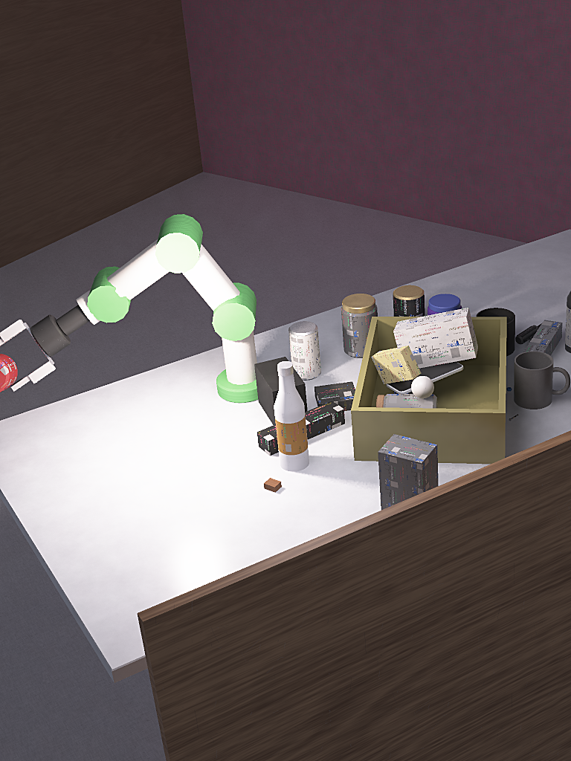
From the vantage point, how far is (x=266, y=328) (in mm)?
4907

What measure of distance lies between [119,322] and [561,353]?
277.5 centimetres

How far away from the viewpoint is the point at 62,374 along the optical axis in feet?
15.464

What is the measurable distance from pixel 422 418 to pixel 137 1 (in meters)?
4.274

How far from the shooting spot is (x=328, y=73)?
572.9 cm

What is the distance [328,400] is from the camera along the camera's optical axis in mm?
2518

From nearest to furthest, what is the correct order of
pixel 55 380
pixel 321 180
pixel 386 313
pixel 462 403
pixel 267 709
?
pixel 267 709
pixel 462 403
pixel 386 313
pixel 55 380
pixel 321 180

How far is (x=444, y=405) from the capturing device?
2505 mm

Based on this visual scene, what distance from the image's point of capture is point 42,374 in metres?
2.613

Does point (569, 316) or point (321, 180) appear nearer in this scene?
point (569, 316)

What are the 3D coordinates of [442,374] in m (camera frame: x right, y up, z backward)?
(0.332, 0.012, -2.471)

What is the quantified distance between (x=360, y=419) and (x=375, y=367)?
0.322 m

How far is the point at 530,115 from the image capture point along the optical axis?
201.14 inches

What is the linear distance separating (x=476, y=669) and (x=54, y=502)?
0.904 meters

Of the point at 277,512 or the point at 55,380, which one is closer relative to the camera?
the point at 277,512

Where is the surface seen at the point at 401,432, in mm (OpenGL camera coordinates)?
(229, -102, -2305)

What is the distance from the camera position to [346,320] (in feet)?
8.793
